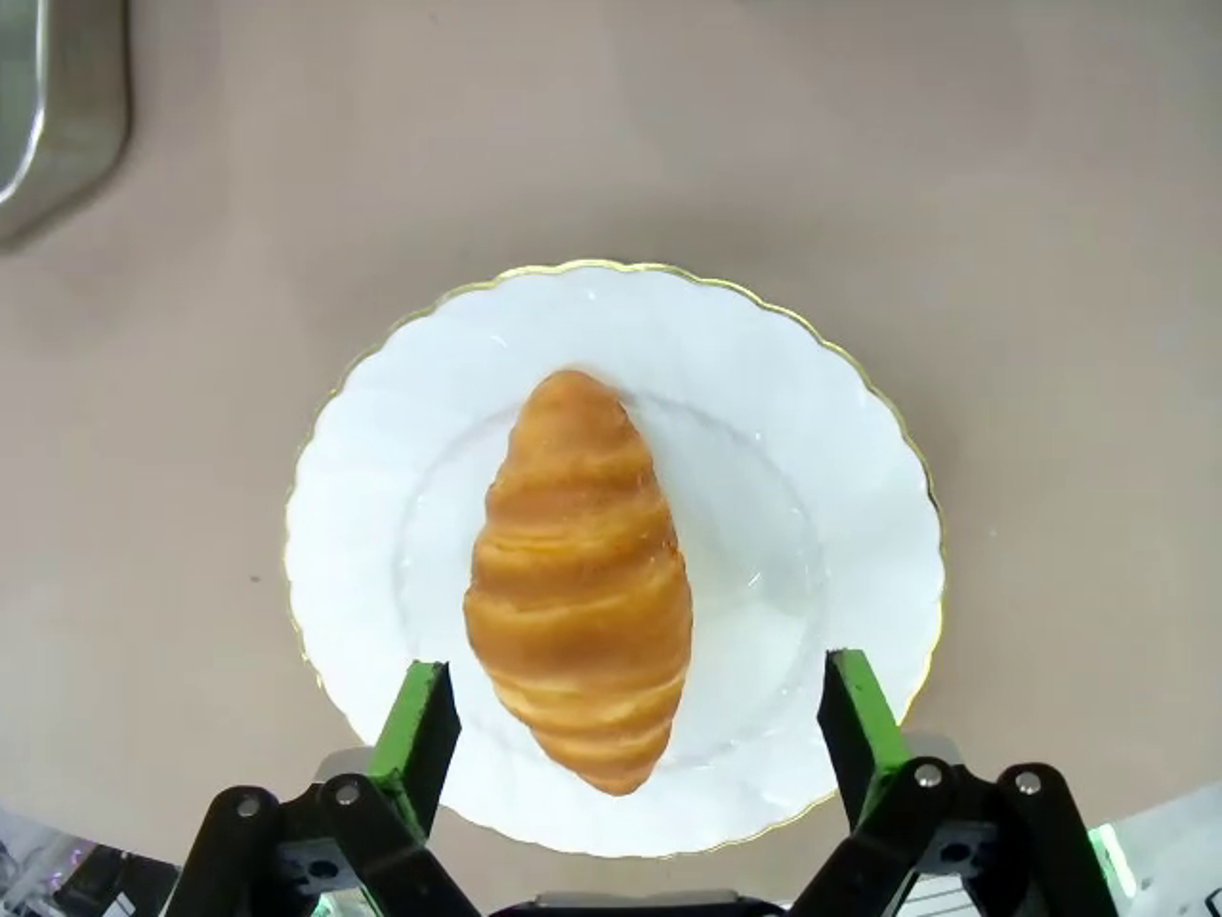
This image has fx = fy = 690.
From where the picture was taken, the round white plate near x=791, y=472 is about 20 centimeters away.
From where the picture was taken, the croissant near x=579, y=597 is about 18 centimeters away.
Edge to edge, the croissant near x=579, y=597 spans 6 centimeters.
